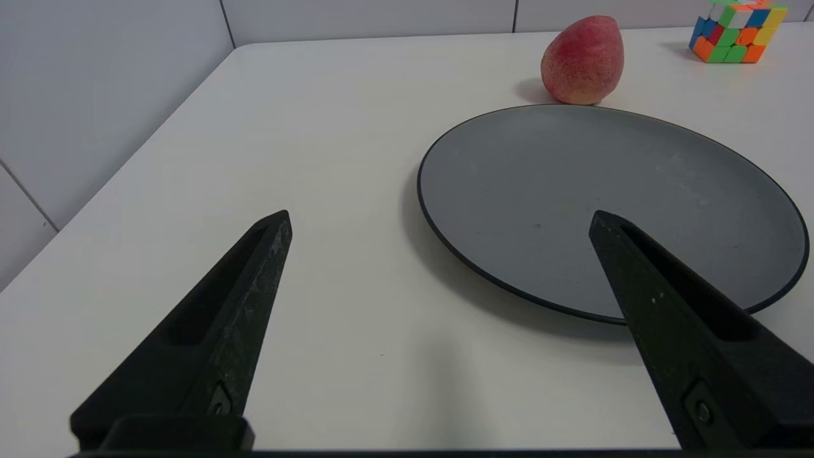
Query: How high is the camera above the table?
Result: 17.6 cm.
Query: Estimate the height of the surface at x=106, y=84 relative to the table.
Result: 4.5 cm.
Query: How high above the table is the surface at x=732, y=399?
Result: 10.7 cm.
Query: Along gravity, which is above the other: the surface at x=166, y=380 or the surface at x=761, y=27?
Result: The surface at x=166, y=380.
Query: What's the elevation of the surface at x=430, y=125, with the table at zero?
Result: 0.0 cm.
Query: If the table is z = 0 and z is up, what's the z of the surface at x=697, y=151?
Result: 1.8 cm.
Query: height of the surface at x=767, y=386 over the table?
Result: 11.2 cm.
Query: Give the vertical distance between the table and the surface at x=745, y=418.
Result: 10.7 cm.
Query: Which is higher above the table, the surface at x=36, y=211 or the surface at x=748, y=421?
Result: The surface at x=748, y=421.
